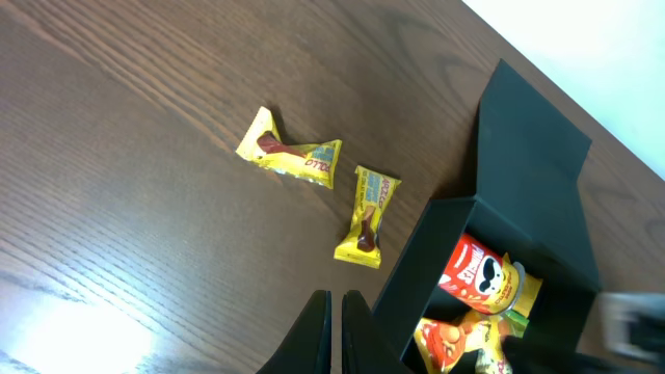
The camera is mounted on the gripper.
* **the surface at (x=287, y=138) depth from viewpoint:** 368 millimetres
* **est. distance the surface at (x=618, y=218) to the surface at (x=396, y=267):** 396 millimetres
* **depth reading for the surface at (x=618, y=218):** 520 millimetres
